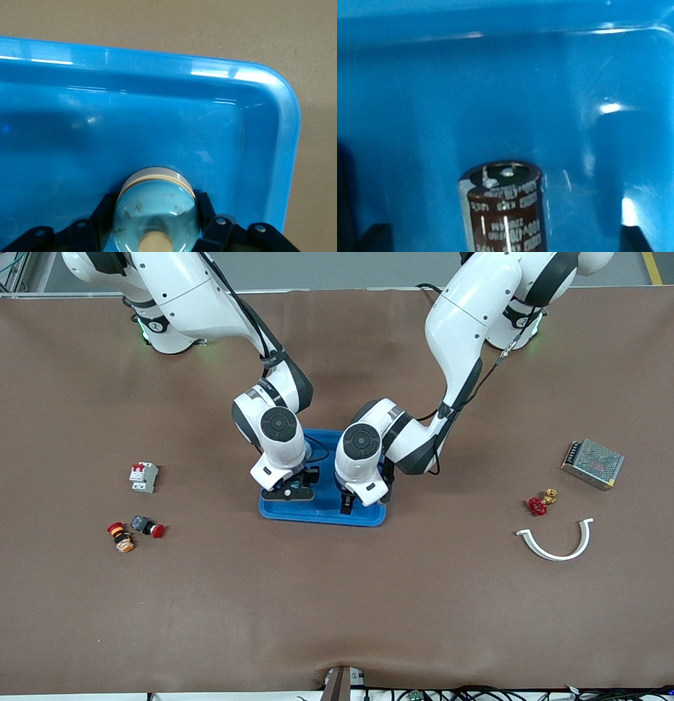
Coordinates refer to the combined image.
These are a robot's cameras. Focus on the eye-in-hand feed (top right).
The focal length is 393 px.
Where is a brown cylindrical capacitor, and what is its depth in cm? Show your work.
Position in the image: (504, 237)
Endpoints: (471, 241), (545, 229)
Size in the image = √((545 − 471)² + (241 − 229)²) = 75 px
Actual size ≈ 2.6 cm
Depth = focal length × actual size / size in the image = 393 × 2.6 / 75 = 13.6 cm
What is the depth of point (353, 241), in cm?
15.8
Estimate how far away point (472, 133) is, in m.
0.15
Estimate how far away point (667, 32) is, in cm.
14.1
